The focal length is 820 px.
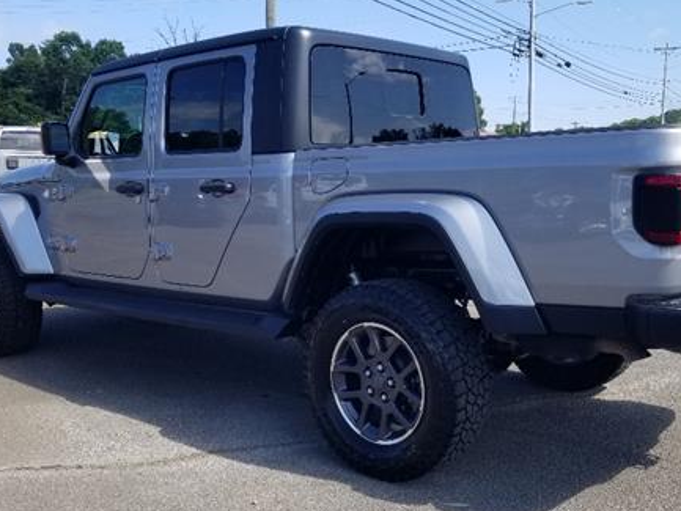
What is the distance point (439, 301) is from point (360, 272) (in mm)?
744

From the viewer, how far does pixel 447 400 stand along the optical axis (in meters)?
3.39

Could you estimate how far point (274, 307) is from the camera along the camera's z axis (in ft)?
14.1

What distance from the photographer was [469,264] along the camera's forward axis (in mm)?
3293

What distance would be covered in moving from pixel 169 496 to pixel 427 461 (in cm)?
116

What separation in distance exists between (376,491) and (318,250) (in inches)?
45.7

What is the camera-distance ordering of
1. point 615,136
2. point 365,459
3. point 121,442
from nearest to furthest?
point 615,136 → point 365,459 → point 121,442

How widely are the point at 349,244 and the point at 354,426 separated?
0.89 meters

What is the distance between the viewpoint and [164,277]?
4.91m

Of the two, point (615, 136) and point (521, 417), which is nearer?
point (615, 136)

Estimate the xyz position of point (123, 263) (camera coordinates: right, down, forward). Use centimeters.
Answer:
(-135, 5, 522)

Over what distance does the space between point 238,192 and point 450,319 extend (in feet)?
4.69

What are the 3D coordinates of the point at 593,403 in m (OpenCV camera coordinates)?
(1.47, 0.86, 4.66)

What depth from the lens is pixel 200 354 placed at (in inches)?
246

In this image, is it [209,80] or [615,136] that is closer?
[615,136]

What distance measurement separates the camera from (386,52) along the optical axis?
4.78m

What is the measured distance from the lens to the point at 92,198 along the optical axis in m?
5.43

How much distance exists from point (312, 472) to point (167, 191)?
189 centimetres

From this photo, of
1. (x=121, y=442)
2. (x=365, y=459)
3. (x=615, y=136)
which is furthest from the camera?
(x=121, y=442)

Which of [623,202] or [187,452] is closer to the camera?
[623,202]

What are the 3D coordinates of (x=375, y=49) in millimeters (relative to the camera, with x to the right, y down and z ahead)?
(199, -1175, 4682)

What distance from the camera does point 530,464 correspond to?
3.77 m

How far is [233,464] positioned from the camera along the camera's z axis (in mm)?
4000
